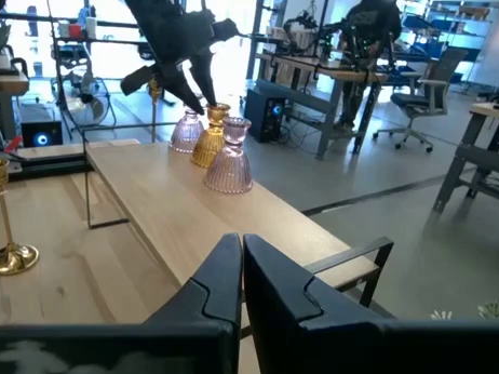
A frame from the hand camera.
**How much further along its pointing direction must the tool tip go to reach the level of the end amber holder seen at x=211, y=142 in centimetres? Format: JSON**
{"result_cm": 42.8}

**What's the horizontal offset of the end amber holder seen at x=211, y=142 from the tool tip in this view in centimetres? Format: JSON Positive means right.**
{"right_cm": -1.7}

